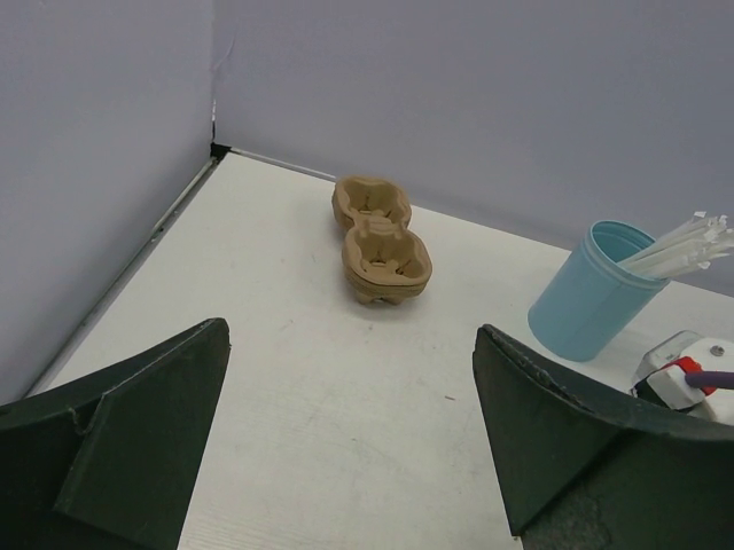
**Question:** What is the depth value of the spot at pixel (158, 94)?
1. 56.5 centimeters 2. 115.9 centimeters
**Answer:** 1. 56.5 centimeters

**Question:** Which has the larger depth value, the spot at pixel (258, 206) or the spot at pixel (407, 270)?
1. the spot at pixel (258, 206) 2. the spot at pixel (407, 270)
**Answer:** 1. the spot at pixel (258, 206)

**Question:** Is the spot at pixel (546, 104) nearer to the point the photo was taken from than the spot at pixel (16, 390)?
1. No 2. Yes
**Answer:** 1. No

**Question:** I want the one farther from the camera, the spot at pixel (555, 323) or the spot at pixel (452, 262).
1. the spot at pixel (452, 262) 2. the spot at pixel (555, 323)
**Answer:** 1. the spot at pixel (452, 262)

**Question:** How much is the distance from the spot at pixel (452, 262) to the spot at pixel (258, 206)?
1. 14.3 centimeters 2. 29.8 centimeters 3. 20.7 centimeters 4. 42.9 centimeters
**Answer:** 2. 29.8 centimeters

